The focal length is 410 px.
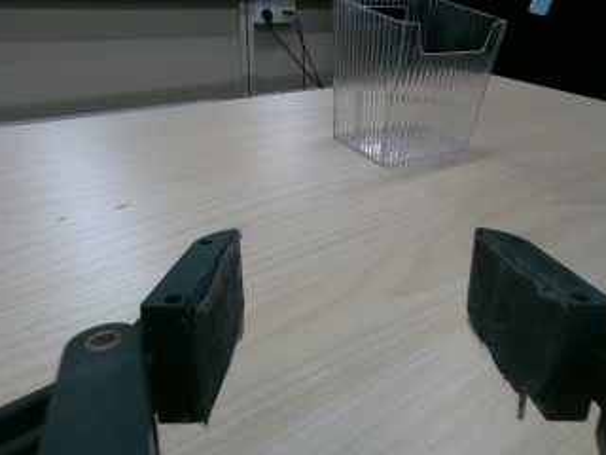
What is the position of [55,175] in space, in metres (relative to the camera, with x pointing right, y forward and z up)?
(-0.171, 0.292, 0.036)

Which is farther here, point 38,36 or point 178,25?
point 178,25

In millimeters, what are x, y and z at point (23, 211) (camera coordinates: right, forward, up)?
(-165, 249, 9)

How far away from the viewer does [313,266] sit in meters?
0.211

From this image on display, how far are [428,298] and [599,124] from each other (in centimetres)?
38.8

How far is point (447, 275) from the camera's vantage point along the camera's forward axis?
0.207 metres

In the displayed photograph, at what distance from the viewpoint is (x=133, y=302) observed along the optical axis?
18.5 centimetres

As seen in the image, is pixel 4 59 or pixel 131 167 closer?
pixel 131 167

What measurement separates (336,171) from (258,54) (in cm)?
130.0

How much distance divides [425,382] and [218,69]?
1471 millimetres

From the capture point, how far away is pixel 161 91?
138.3 centimetres

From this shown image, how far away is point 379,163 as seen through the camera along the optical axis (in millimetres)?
320

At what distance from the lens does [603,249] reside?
0.232 m

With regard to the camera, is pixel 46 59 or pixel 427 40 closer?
pixel 427 40

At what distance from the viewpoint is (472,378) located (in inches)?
6.05

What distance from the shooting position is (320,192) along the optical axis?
0.283 metres

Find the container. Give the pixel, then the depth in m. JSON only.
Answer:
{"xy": [411, 76], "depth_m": 0.284}

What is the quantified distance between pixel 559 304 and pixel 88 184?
288mm
